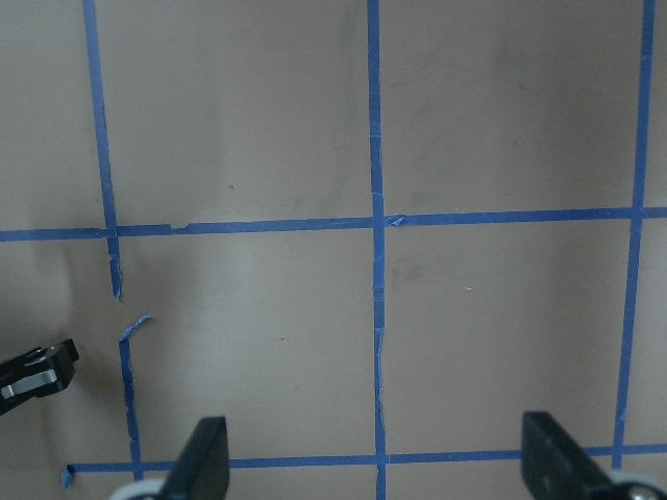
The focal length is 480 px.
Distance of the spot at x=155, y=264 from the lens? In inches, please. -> About 17.6 inches from the camera.
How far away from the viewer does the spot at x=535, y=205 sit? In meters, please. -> Estimated at 0.439 meters.
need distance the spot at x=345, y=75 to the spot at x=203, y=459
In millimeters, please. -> I get 366 millimeters.
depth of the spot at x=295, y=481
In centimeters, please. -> About 48.5 centimeters from the camera.
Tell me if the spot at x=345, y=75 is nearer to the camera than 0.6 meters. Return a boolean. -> True
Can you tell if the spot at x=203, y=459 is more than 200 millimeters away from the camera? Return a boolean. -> False
